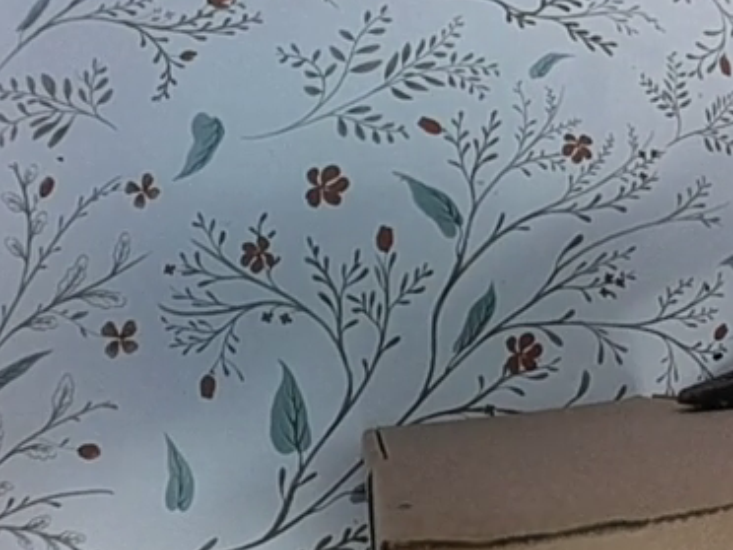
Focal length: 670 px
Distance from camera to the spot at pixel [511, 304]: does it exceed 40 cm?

No.

